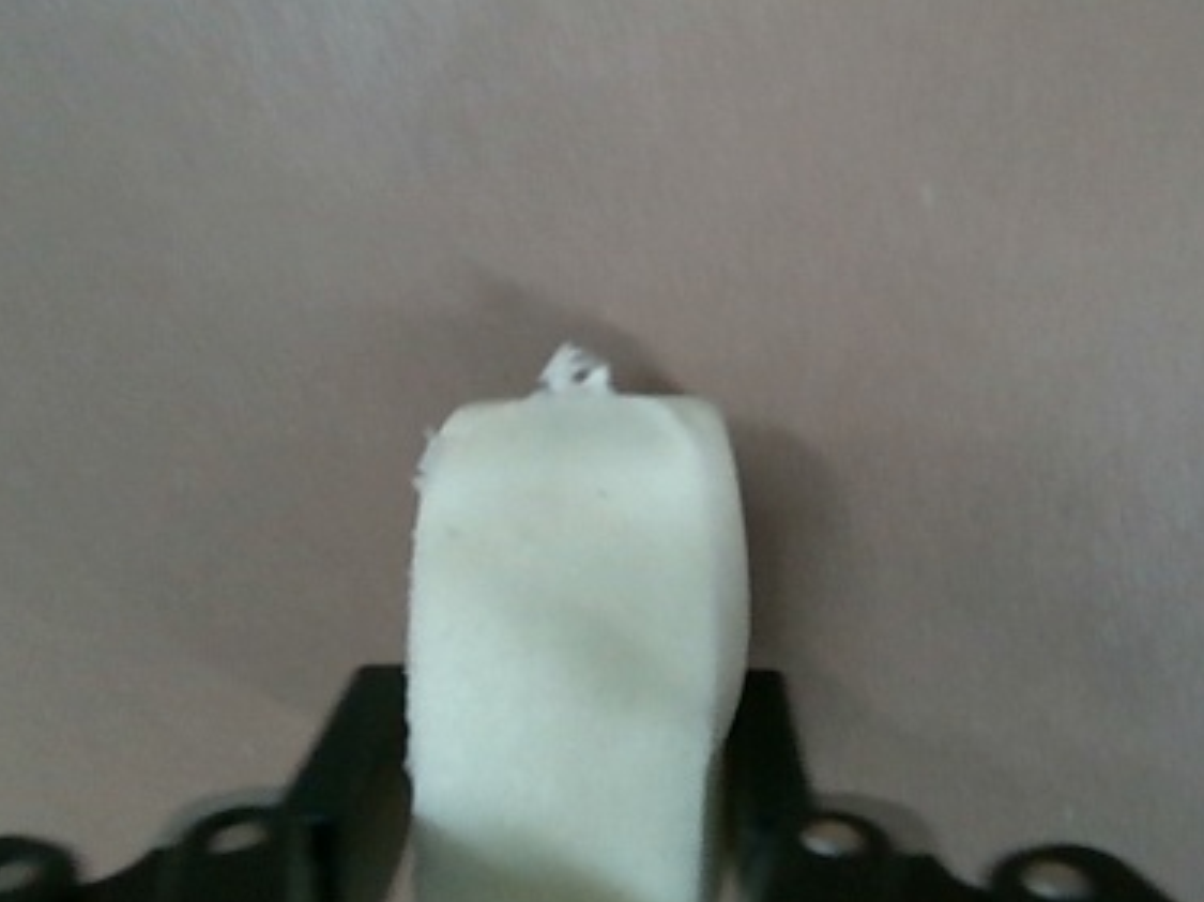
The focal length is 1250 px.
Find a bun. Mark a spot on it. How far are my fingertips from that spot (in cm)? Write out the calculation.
Where the fingertips would meet: at (564, 785), depth ≈ 16.4 cm
Bun: at (576, 691), depth ≈ 13.3 cm
Ahead = object depth - fingertip depth = 13.3 - 16.4 = -3.1 cm
Right of the fingertips ≈ 0.3 cm
Down from the fingertips ≈ -2.2 cm
Distance = √(ahead² + right² + down²) = √((-3.1)² + 0.3² + (-2.2)²) = 3.8 cm
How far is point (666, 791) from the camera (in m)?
0.135
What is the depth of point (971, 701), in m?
0.168
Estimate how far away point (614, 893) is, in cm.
13.4
